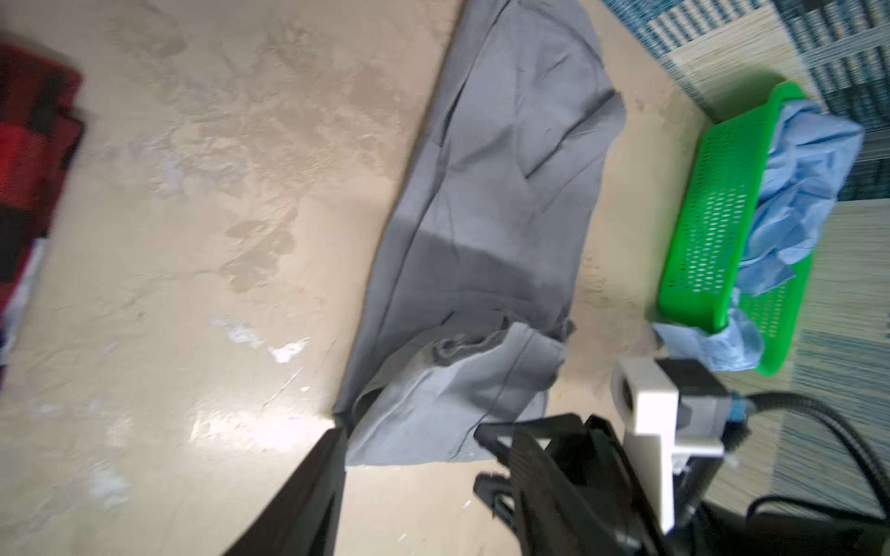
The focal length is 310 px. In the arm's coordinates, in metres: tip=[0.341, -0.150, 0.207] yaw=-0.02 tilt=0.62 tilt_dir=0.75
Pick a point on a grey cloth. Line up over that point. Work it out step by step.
Grey cloth: pixel (486, 228)
Spot straight below the gripper: (318, 322)
Offset right in the picture ≈ 0.172 m
Offset up in the picture ≈ 0.080 m
Picture right, in the arm's axes = (cos(yaw), sin(yaw)) = (cos(-0.02), sin(-0.02)) = (1.000, -0.020)
Picture up, in the arm's axes = (-sin(yaw), cos(yaw)) = (0.020, 1.000)
Move = offset right * picture right + offset up * picture up = 0.172 * (1.000, -0.020) + 0.080 * (0.020, 1.000) = (0.174, 0.077) m
New position = tip + move = (0.341, -0.150) + (0.174, 0.077) = (0.515, -0.073) m
Distance to move = sqrt(0.174^2 + 0.077^2) = 0.190 m
Already lined up (within 0.02 m)? 0.190 >= 0.02, so no
